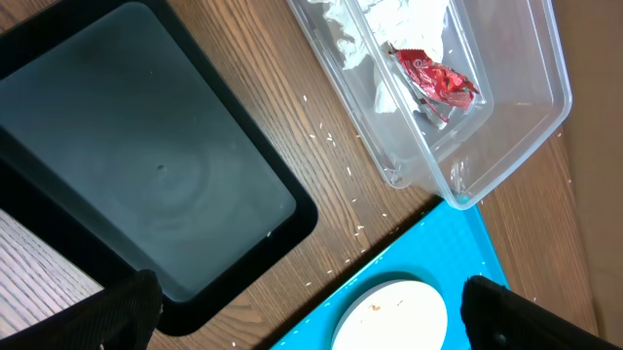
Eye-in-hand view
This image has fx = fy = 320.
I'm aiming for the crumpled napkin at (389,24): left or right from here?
right
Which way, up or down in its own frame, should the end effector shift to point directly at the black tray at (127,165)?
down
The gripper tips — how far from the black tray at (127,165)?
approximately 10.0 inches
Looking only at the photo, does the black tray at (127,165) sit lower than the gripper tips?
nope
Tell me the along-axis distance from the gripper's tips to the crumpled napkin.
approximately 11.5 inches
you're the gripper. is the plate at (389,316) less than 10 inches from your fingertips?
nope
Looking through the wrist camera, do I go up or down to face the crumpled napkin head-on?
up
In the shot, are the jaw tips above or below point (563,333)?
above
